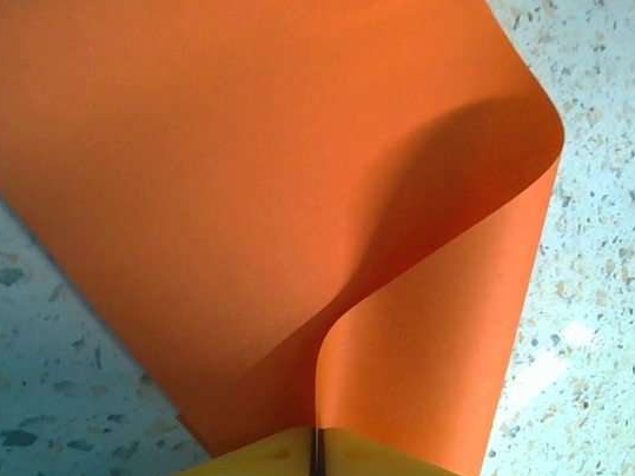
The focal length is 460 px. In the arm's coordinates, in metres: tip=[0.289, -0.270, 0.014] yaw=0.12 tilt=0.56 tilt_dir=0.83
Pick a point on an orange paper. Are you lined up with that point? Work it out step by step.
Orange paper: at (292, 194)
Going straight down, the gripper lands at: (313, 445)
Error right in the image ≈ -0.006 m
Error up in the image ≈ 0.051 m
Image right, in the arm's axes = (cos(yaw), sin(yaw)) = (cos(0.12), sin(0.12)) = (0.993, 0.120)
Image up, in the arm's axes = (-sin(yaw), cos(yaw)) = (-0.120, 0.993)
Move = error right × image right + error up × image up = -0.006 × (0.993, 0.120) + 0.051 × (-0.120, 0.993) = (-0.012, 0.050) m
Goal = tip + move = (0.289, -0.270) + (-0.012, 0.050) = (0.277, -0.220) m
Distance to move = √((-0.012)² + 0.050²) = 0.051 m
Lined up (within 0.02 m)? 0.051 ≥ 0.02, so no
